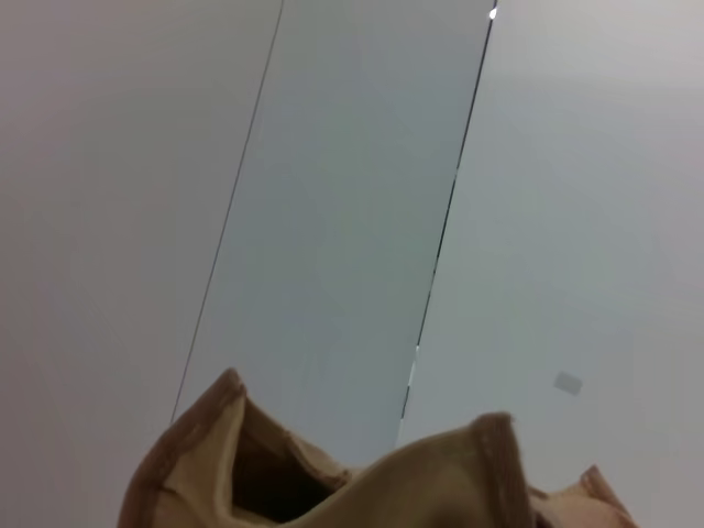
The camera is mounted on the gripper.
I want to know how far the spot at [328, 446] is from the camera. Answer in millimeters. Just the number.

777

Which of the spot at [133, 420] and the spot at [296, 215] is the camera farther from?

spot at [296, 215]

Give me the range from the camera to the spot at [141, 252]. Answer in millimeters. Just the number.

530

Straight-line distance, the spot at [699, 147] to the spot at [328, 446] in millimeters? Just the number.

583

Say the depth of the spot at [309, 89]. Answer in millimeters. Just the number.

672

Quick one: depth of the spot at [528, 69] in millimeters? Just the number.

944

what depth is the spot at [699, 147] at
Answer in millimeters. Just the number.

840

